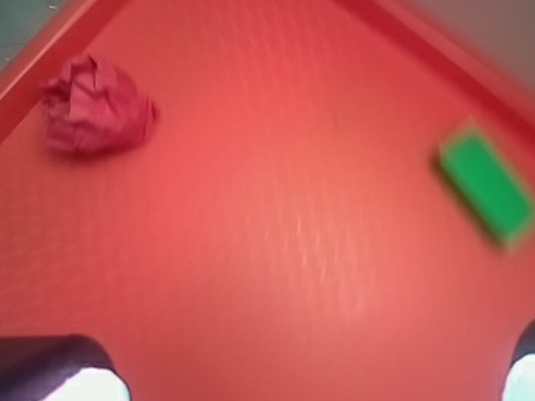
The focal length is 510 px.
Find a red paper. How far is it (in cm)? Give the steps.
Location: (97, 108)
Edges: (46, 109), (149, 99)
Apparent size = √((149 − 46)² + (109 − 99)²) = 103 px
Actual size ≈ 4.6 cm
Depth = focal length × actual size ÷ apparent size = 510 × 4.6 ÷ 103 = 22.8 cm
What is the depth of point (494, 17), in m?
0.274
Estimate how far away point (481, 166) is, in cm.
28.0
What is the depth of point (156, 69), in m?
0.272
